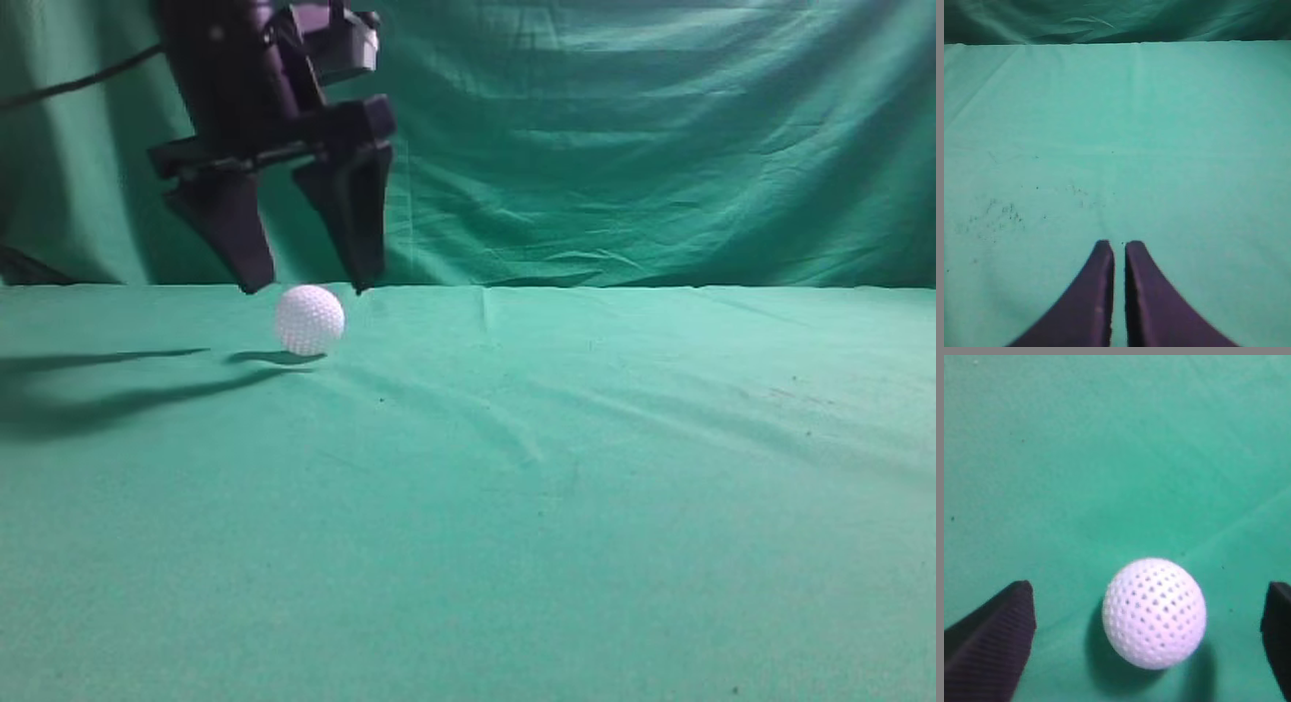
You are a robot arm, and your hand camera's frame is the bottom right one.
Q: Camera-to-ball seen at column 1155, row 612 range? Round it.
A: 5 in
